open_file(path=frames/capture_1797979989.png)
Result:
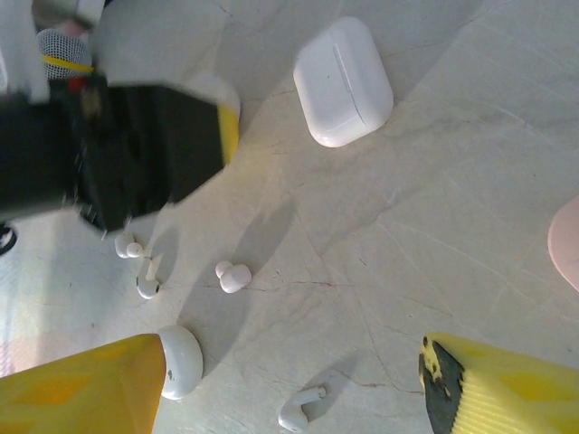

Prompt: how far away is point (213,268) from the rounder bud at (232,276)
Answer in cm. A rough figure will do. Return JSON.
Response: {"value_cm": 3}

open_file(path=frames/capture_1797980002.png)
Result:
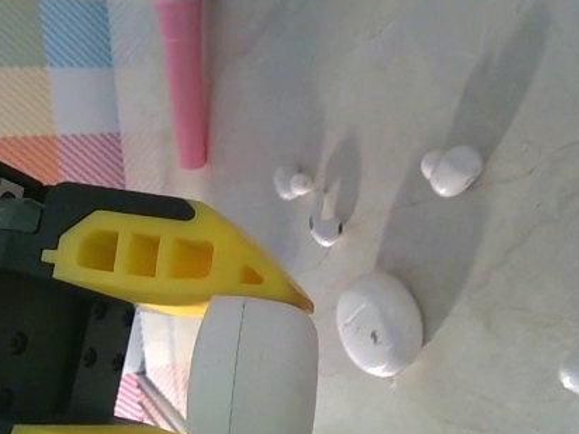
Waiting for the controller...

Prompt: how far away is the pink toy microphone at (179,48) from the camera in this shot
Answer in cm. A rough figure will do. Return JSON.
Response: {"value_cm": 41}

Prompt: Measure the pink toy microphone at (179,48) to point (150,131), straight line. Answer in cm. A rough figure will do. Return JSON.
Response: {"value_cm": 19}

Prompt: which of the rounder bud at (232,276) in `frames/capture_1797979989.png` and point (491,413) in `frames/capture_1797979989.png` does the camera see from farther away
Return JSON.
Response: {"value": "rounder bud at (232,276) in `frames/capture_1797979989.png`"}

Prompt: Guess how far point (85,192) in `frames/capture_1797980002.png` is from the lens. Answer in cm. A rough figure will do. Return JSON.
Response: {"value_cm": 14}

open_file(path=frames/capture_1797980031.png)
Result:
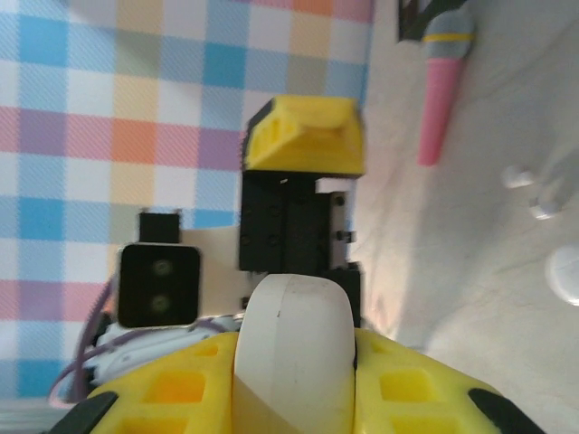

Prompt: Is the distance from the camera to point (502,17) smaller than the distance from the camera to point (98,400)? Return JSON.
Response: {"value": false}

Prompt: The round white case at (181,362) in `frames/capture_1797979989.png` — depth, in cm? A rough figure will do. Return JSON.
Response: {"value_cm": 24}

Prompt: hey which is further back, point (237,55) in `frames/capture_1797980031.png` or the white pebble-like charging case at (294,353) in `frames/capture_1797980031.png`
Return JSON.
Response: {"value": "point (237,55) in `frames/capture_1797980031.png`"}

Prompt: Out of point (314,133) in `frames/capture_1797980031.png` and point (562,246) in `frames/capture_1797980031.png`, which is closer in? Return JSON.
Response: {"value": "point (314,133) in `frames/capture_1797980031.png`"}

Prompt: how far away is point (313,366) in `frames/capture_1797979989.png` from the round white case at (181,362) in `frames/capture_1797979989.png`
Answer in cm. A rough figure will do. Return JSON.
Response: {"value_cm": 9}

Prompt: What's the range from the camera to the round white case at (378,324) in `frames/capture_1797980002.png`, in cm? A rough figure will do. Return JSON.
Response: {"value_cm": 25}

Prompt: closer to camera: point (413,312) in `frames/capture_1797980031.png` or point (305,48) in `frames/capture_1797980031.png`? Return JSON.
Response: {"value": "point (413,312) in `frames/capture_1797980031.png`"}

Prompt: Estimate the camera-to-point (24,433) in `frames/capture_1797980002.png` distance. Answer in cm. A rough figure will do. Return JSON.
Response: {"value_cm": 12}

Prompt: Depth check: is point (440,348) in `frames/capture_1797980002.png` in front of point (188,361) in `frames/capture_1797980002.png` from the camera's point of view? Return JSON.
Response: {"value": true}

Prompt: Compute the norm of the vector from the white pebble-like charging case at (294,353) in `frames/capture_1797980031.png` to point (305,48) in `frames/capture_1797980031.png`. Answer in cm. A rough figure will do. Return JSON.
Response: {"value_cm": 80}

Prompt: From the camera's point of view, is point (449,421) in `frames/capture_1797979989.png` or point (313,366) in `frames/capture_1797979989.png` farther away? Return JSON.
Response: {"value": "point (313,366) in `frames/capture_1797979989.png`"}

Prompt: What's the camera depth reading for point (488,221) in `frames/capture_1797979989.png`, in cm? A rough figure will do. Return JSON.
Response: {"value_cm": 15}

